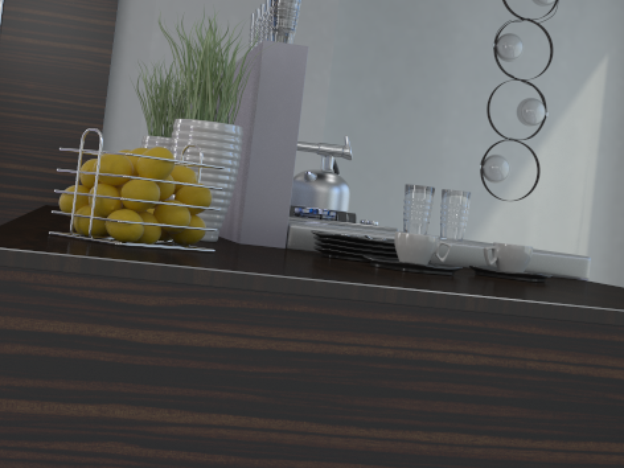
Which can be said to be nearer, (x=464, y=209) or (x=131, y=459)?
(x=131, y=459)

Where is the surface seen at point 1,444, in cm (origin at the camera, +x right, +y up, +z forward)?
(-36, -25, 142)

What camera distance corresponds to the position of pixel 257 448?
1.47 metres

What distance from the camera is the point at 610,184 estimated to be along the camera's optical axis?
728cm

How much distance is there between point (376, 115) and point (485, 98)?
703mm

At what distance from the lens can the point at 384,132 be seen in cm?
699

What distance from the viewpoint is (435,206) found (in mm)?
7067

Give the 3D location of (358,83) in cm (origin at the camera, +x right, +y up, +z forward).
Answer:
(28, 89, 695)

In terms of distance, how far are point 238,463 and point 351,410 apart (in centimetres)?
15

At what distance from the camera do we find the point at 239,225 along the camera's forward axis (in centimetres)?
259

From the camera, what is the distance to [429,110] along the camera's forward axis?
7.04m

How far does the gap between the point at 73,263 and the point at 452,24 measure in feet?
19.3

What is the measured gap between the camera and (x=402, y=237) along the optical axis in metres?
2.07

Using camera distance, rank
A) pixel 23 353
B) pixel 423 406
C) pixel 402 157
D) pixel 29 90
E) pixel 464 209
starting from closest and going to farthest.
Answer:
pixel 23 353
pixel 423 406
pixel 464 209
pixel 29 90
pixel 402 157

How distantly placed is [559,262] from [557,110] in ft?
15.3

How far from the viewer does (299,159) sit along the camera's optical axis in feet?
19.8

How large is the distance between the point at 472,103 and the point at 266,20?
4.53m

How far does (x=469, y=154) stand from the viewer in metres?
7.10

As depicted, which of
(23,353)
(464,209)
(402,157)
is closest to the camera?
(23,353)

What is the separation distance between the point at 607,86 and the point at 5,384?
20.8 feet

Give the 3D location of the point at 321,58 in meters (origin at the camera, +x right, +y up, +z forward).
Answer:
(0.05, 0.90, 6.03)

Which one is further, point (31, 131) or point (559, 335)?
point (31, 131)

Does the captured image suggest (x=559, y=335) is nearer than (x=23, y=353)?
No
